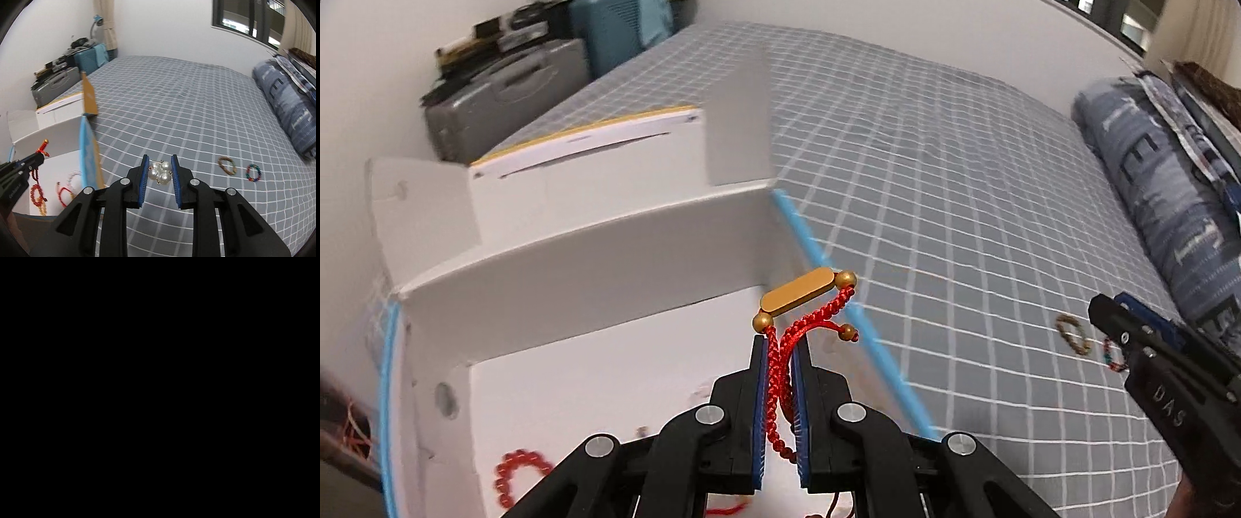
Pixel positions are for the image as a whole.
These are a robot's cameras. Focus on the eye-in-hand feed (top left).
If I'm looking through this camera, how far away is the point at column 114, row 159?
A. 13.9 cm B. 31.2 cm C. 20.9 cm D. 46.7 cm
B
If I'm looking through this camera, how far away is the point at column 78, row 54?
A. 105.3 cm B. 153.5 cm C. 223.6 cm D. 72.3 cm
D
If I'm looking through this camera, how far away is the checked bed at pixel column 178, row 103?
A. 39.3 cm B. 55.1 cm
B
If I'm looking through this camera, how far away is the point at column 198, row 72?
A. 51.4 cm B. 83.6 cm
B
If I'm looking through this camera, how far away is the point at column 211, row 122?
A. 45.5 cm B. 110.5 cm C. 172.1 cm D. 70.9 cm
A
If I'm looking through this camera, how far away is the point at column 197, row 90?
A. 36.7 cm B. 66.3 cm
B
